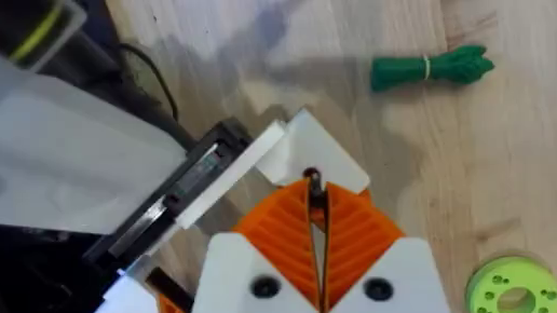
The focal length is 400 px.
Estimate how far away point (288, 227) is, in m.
0.15
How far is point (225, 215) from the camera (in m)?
0.41
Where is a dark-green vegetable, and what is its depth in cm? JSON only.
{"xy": [432, 70], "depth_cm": 34.1}
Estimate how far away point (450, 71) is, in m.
0.34
